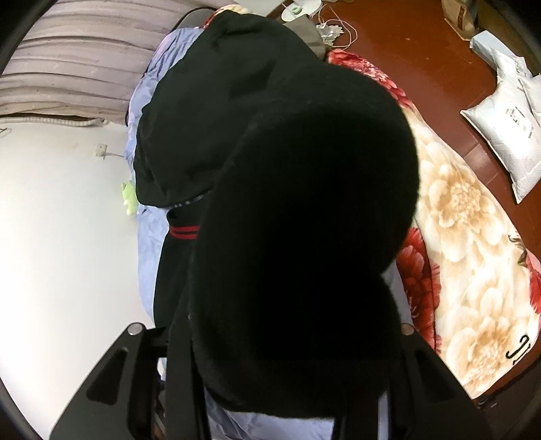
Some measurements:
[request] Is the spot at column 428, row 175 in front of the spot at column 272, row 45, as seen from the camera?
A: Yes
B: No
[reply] A: Yes
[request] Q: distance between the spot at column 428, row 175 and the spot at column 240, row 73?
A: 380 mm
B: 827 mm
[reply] A: 380 mm
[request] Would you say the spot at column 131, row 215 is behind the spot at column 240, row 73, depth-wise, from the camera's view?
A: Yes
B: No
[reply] A: Yes
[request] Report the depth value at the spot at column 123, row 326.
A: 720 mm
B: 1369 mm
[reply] A: 720 mm
